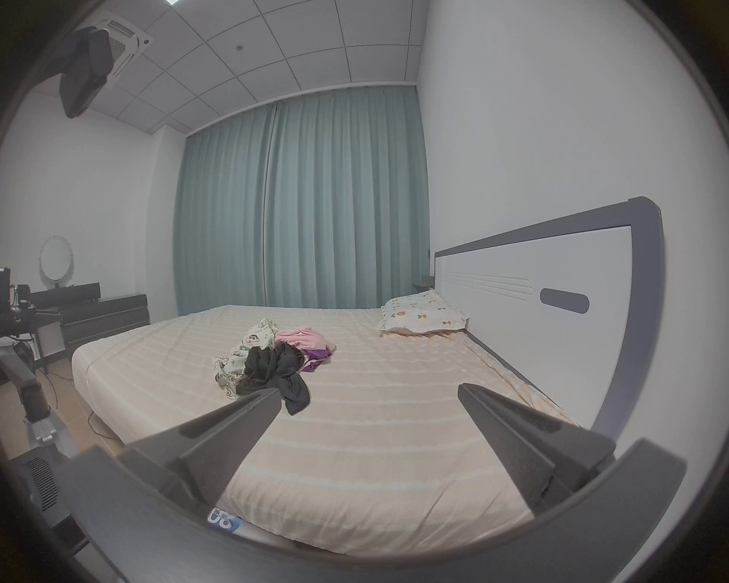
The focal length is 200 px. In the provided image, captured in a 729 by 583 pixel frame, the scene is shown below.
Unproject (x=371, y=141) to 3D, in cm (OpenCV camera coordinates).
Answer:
(7.8, -156.8, 173.5)

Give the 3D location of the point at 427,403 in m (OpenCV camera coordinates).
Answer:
(0.159, 0.279, 0.441)

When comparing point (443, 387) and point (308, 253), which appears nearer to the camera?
point (443, 387)

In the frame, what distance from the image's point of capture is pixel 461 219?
1.002 metres

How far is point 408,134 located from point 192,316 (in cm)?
262.9

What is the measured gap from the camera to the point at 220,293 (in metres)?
2.094

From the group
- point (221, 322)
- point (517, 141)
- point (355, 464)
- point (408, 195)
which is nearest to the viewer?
point (355, 464)

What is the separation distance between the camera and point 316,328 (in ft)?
3.545

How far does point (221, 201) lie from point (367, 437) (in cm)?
273.8

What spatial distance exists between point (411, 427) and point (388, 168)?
6.802 feet

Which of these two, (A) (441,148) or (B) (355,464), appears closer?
(B) (355,464)

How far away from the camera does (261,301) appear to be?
203.4cm

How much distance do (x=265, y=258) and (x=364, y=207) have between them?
1164 millimetres

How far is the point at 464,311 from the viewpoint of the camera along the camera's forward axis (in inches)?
36.24

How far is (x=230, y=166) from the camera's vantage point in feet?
6.142

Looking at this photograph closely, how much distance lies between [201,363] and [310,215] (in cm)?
166.4

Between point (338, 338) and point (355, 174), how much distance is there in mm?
1651

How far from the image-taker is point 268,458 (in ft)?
0.890

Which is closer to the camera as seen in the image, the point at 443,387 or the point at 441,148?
the point at 443,387

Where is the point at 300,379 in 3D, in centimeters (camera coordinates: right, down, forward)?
(-18.3, 25.1, 52.6)

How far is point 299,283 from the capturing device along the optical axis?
6.493 feet

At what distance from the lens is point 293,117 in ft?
5.737

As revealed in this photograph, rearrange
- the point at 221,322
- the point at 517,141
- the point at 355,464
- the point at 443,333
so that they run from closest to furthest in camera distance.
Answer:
1. the point at 355,464
2. the point at 517,141
3. the point at 443,333
4. the point at 221,322
